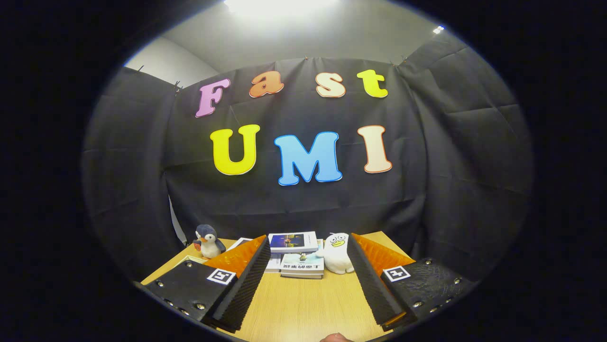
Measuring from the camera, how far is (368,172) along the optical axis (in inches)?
34.10

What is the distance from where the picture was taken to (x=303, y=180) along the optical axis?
897mm

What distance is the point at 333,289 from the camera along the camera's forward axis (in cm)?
40.0

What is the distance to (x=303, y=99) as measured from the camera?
865 millimetres

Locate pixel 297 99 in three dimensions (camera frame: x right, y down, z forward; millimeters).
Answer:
(-70, -554, 866)

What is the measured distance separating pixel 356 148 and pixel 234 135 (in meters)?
0.764

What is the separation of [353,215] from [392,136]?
24.15 inches

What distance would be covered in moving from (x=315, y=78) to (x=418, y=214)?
122.1 centimetres

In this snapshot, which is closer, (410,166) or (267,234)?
(410,166)

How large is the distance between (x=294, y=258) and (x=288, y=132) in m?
0.759

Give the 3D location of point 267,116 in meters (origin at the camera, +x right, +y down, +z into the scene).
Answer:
(-0.251, -0.428, 0.875)

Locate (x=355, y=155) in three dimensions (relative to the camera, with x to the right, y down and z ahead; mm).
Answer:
(278, -143, 870)

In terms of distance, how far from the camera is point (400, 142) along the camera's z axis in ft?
2.710

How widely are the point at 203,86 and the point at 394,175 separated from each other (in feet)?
5.421

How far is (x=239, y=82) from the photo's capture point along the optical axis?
861 mm

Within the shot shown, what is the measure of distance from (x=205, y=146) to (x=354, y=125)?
98.5 centimetres

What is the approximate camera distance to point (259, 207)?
91.1 centimetres

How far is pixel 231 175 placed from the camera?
0.897m

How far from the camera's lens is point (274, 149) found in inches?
34.86
